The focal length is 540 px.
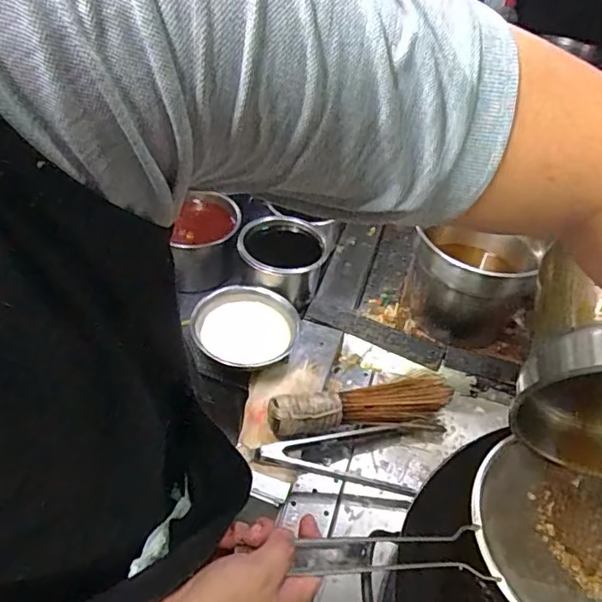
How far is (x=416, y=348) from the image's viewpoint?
929 millimetres

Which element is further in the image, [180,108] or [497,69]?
[497,69]

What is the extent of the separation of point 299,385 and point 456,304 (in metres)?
0.290

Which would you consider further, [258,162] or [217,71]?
[258,162]

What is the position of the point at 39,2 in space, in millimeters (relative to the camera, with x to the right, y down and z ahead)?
(-77, -88, 158)

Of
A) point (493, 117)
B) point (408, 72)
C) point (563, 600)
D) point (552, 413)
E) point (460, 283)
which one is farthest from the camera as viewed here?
point (460, 283)

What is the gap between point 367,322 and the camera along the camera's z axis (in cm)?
94.8

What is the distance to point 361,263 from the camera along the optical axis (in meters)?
1.067

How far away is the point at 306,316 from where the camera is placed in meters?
0.966

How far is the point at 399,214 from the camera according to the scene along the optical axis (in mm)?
260

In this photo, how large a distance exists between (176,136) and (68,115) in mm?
36

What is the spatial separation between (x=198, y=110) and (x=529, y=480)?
0.561m

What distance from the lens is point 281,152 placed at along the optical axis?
0.213 m

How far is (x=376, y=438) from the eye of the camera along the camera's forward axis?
820 mm

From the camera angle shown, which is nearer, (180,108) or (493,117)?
(180,108)

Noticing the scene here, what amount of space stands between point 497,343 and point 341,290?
301 millimetres

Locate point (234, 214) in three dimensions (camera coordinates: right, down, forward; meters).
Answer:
(-0.118, -0.152, 0.945)

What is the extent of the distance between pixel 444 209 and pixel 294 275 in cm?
65.4

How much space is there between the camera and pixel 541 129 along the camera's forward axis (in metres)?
0.237

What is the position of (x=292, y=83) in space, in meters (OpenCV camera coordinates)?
(-0.003, -0.077, 0.192)

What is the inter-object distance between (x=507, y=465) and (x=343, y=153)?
488mm

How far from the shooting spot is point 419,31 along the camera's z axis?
8.10 inches

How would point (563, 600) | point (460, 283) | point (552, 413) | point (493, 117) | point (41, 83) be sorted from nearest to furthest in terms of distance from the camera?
point (41, 83)
point (493, 117)
point (563, 600)
point (552, 413)
point (460, 283)
